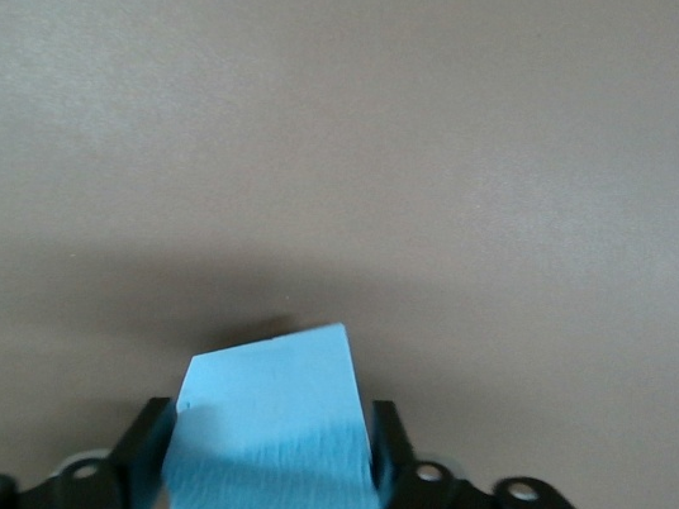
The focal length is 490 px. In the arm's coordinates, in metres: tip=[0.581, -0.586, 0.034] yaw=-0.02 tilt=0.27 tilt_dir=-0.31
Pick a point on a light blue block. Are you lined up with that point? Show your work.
Light blue block: at (269, 428)
Spot straight below the gripper: (272, 421)
Offset right in the picture ≈ -0.004 m
Offset up in the picture ≈ 0.010 m
Picture right, in the arm's axes = (cos(yaw), sin(yaw)) = (cos(-0.02), sin(-0.02)) = (1.000, -0.020)
Picture up, in the arm's axes = (-sin(yaw), cos(yaw)) = (0.020, 1.000)
Move = offset right * picture right + offset up * picture up = -0.004 * (1.000, -0.020) + 0.010 * (0.020, 1.000) = (-0.004, 0.010) m
Target = tip + move = (0.581, -0.586) + (-0.004, 0.010) = (0.577, -0.576) m
Distance to move = sqrt((-0.004)^2 + 0.010^2) = 0.011 m
Lined up (within 0.02 m)? 0.011 < 0.02, so yes
